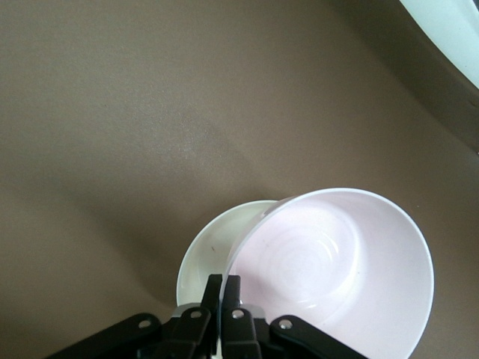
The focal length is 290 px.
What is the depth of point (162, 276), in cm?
22.4
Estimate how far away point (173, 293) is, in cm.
22.7
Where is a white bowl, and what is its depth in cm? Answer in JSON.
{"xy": [212, 242], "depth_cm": 22.2}
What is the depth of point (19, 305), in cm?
20.4
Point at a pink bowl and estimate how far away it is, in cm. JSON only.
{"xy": [337, 272], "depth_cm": 19.5}
